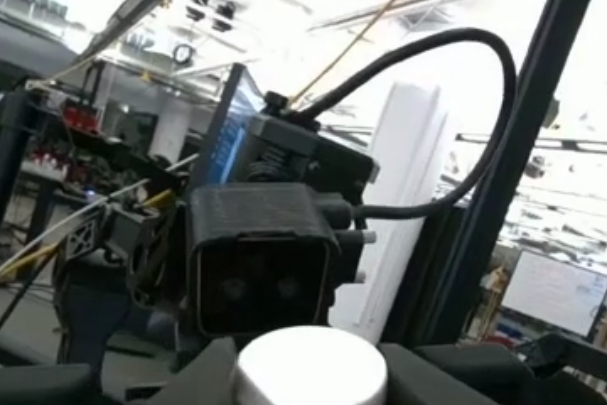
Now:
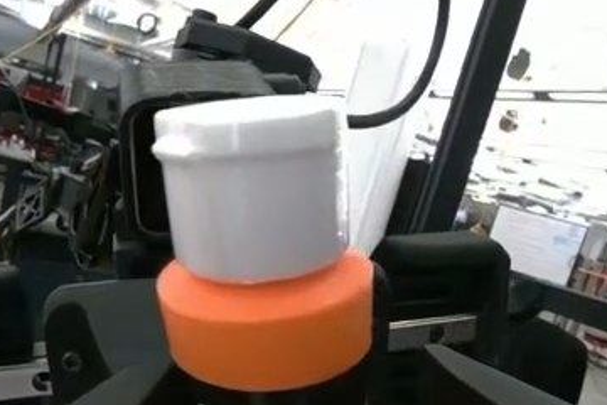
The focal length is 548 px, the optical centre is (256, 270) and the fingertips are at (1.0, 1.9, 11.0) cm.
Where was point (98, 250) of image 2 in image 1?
[155, 290]
